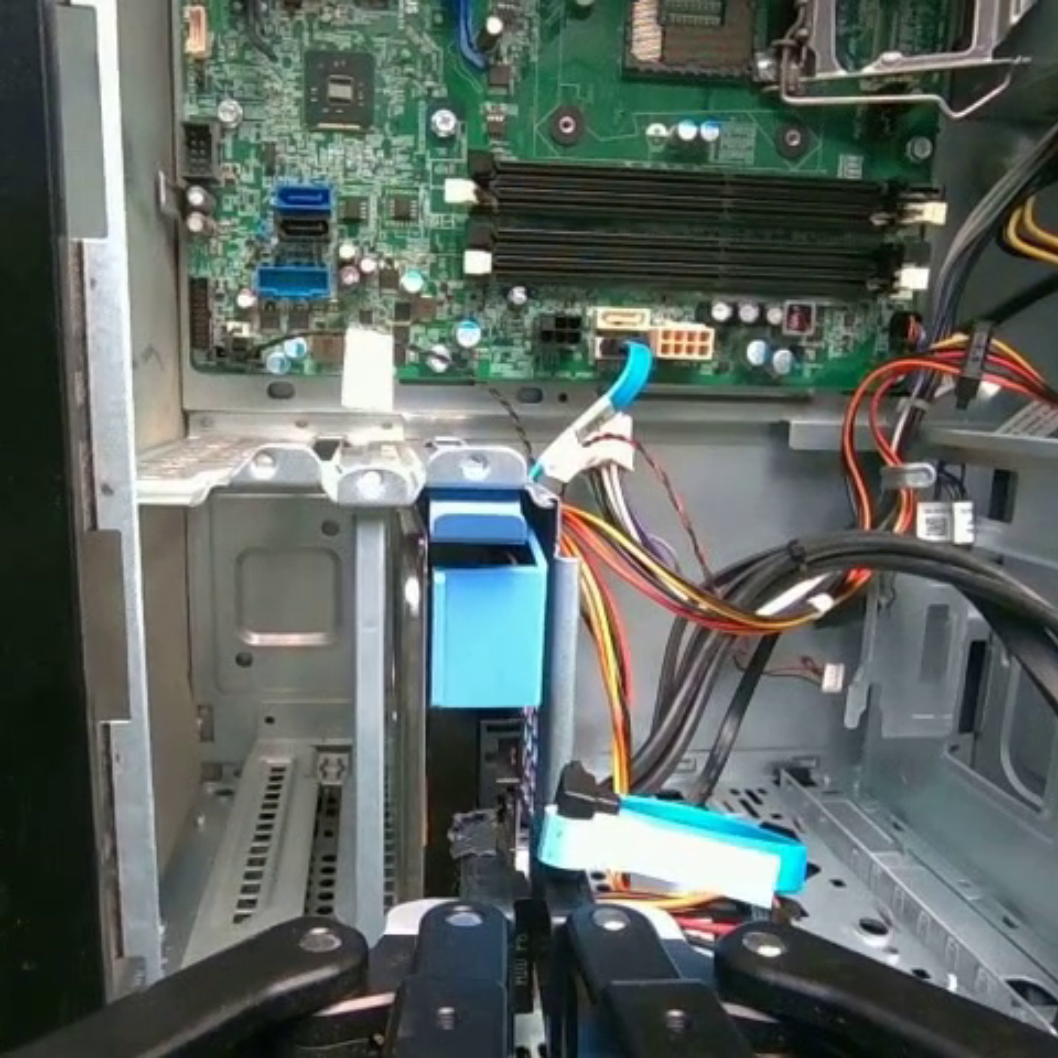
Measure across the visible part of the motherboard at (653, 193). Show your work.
Real size: about 23.9 cm
Opposite edges: (184, 193), (933, 193)
Apparent size = 933 - 184 = 749 px
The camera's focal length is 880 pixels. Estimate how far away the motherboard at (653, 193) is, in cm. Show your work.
Depth = focal length * real size / apparent size = 880 * 23.9 / 749 = 28.1 cm
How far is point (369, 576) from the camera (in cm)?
16.0
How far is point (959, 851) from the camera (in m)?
0.281
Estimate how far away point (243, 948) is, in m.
0.103
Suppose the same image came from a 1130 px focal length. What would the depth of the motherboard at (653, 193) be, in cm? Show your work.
Depth = focal length * real size / apparent size = 1130 * 23.9 / 749 = 36.1 cm
